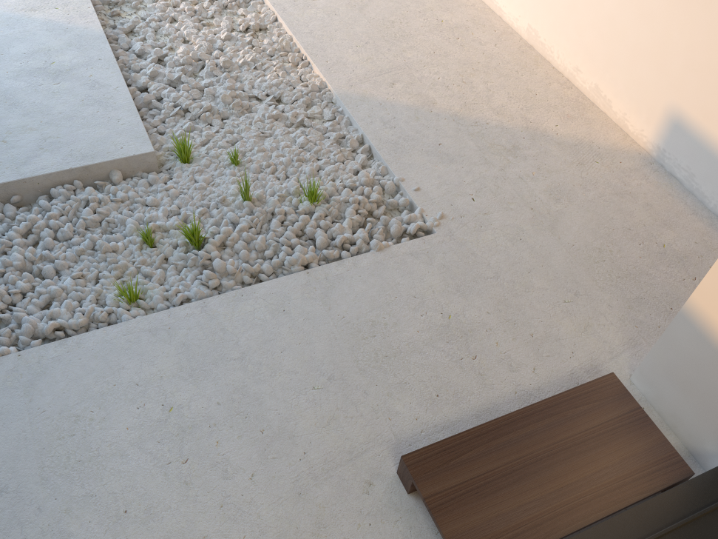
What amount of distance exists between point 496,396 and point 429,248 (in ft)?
2.05

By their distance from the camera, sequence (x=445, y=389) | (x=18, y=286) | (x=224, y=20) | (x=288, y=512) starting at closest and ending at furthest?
1. (x=288, y=512)
2. (x=445, y=389)
3. (x=18, y=286)
4. (x=224, y=20)

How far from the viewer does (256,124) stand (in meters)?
2.77

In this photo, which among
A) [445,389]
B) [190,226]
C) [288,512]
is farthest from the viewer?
[190,226]

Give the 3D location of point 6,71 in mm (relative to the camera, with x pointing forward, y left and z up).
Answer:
(2754, 1442, 804)

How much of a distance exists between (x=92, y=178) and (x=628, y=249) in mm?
1985

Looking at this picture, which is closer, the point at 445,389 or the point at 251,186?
the point at 445,389

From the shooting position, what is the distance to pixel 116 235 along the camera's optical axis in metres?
2.26

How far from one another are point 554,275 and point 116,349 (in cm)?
146

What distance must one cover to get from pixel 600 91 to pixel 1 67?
2548mm

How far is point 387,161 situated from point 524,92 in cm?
84

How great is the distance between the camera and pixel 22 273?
85.2 inches

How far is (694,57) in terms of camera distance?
8.23ft

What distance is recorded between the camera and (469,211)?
2.48 metres

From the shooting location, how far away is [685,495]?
1605 mm

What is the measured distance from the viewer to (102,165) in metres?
2.43

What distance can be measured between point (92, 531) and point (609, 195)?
7.08ft

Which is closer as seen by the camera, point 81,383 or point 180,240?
point 81,383

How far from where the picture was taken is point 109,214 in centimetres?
235

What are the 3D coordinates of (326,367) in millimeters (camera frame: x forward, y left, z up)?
(1953, 98, -296)

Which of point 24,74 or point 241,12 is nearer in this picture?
point 24,74

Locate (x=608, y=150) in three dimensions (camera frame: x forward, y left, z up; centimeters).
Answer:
(280, -105, 49)

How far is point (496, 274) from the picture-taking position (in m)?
2.27
